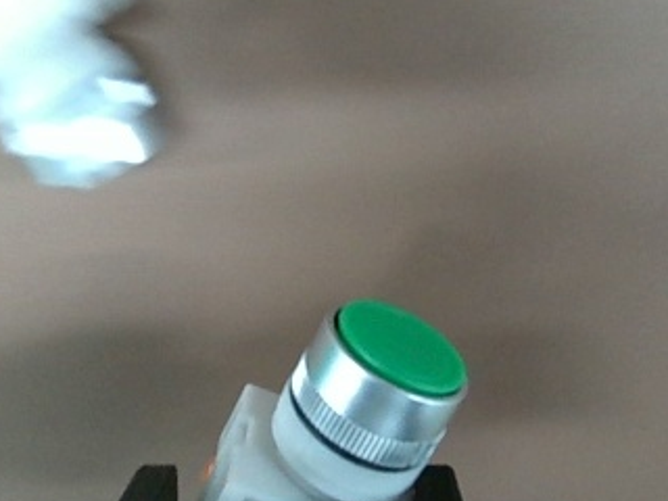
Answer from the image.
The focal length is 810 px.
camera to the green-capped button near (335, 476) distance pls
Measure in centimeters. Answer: 13.9
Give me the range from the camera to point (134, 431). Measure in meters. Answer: 0.225
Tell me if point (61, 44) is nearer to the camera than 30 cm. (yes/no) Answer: yes
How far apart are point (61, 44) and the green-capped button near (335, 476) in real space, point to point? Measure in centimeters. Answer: 9.8
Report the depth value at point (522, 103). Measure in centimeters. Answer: 19.2
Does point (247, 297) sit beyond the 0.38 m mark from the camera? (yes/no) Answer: no
